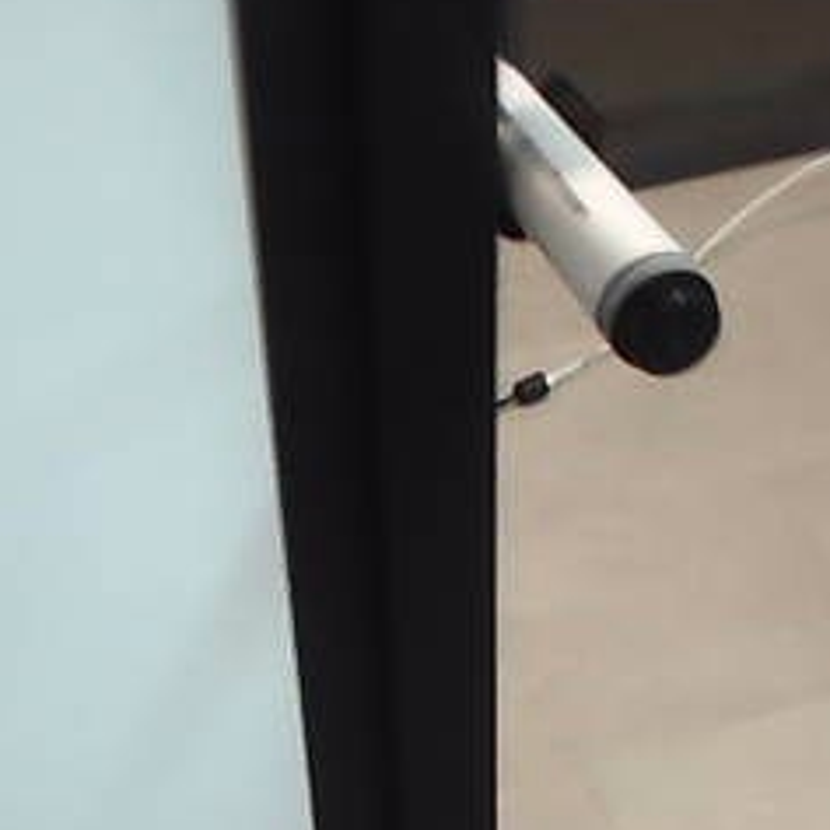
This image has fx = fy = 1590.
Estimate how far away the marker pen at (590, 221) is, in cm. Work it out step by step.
Physical size ~ 1.6 cm
Opposite edges: (548, 261), (628, 187)
Apparent size = sqrt((628 - 548)**2 + (261 - 187)**2) = 109 px
Depth = focal length * physical size / apparent size = 1590 * 1.6 / 109 = 23.3 cm
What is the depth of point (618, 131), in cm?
198.5
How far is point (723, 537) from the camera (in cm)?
153.1
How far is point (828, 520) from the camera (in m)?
1.536
